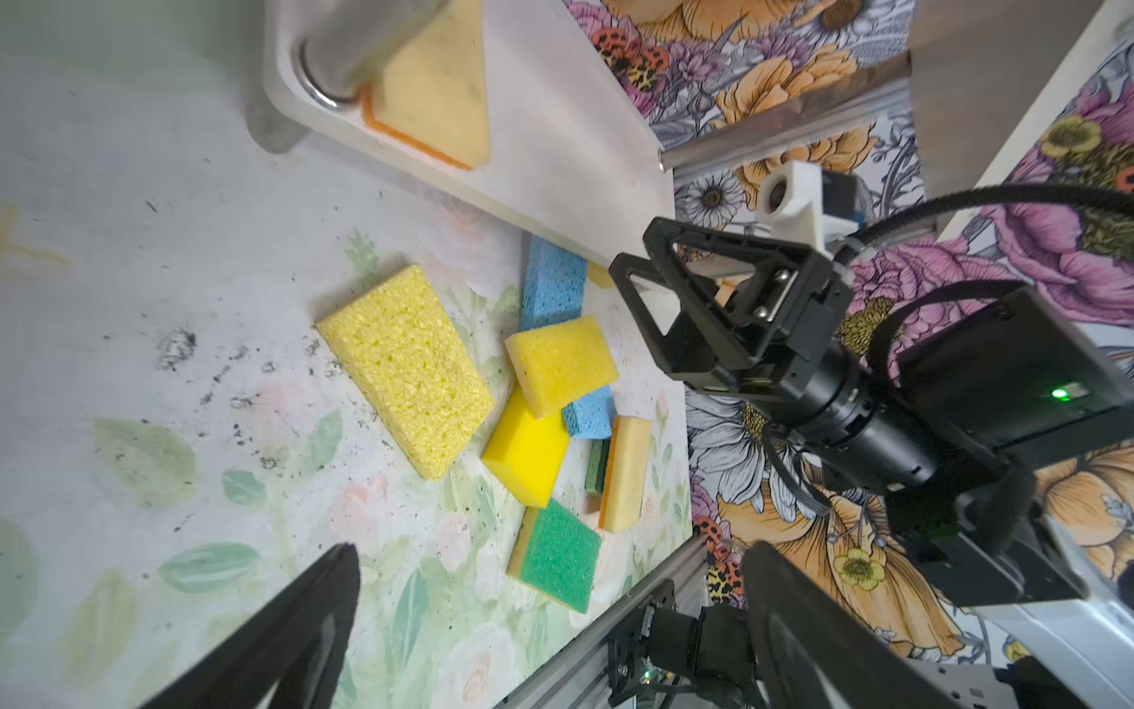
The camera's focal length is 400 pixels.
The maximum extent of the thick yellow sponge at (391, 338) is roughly 4.7 inches.
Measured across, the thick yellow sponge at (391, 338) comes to 2.9 inches.
